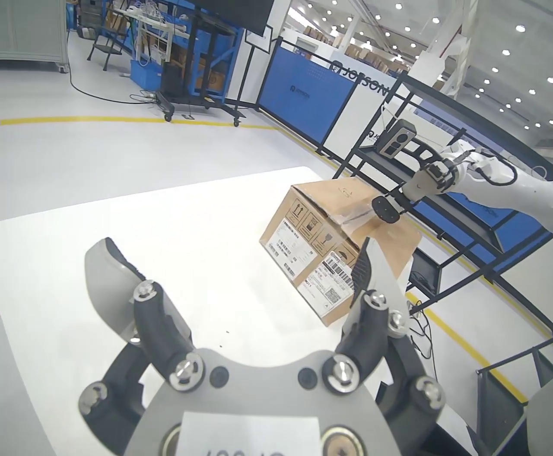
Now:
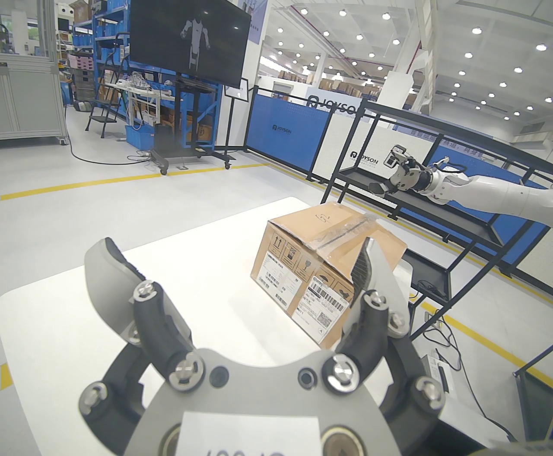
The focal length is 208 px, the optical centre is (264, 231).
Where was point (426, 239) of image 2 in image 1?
[422, 233]
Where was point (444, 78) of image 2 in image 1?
[476, 71]
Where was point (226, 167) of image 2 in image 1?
[235, 124]
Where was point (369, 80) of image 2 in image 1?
[399, 56]
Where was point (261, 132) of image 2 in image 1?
[277, 91]
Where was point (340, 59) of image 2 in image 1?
[373, 26]
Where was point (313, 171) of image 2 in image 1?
[325, 144]
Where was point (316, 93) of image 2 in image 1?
[341, 59]
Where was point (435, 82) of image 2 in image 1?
[466, 73]
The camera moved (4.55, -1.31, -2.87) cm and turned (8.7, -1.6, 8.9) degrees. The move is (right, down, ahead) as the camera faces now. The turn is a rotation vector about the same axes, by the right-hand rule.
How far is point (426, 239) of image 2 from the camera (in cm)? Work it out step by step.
Same point in image 1: (422, 233)
Lens distortion: too large to triangulate
Depth ≈ 258.4 cm
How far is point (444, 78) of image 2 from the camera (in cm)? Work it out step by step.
Same point in image 1: (476, 71)
Lens distortion: too large to triangulate
Depth ≈ 442.4 cm
